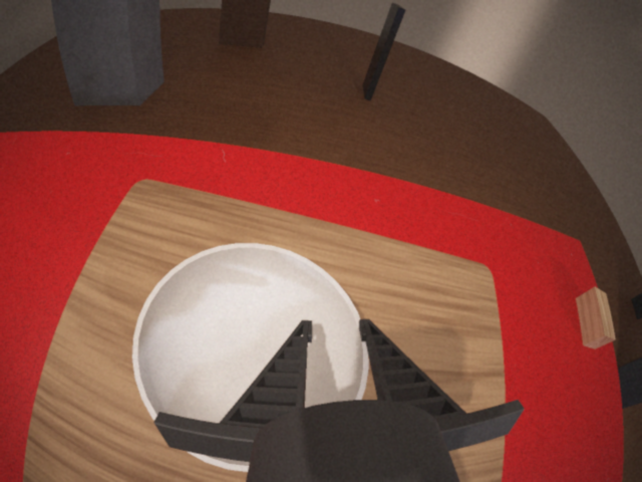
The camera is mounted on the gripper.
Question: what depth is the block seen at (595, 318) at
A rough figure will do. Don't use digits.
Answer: Two hundred twelve millimetres

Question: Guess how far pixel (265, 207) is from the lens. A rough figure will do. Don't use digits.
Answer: Two hundred twenty-one millimetres

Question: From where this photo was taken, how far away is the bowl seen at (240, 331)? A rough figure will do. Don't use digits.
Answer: One hundred sixty millimetres

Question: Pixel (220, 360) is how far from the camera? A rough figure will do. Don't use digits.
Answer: One hundred forty-seven millimetres

